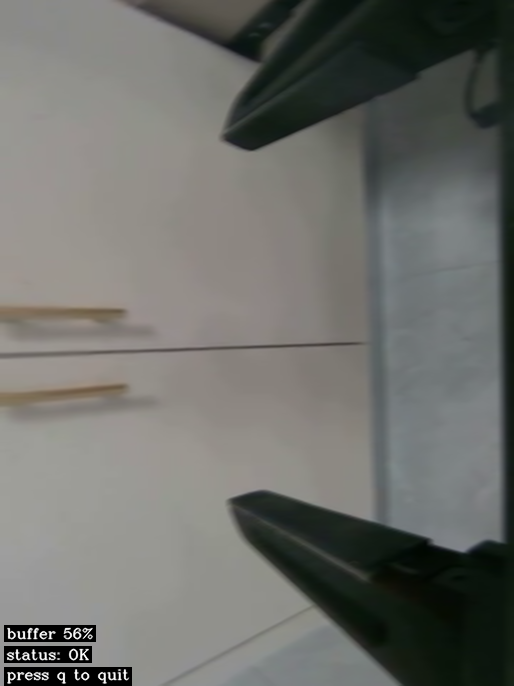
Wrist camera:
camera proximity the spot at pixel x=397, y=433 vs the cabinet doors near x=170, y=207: cabinet doors near x=170, y=207
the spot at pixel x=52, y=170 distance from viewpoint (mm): 491
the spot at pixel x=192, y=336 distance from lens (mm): 592
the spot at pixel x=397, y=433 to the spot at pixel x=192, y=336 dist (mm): 490
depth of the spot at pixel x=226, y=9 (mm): 586
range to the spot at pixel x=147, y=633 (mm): 542
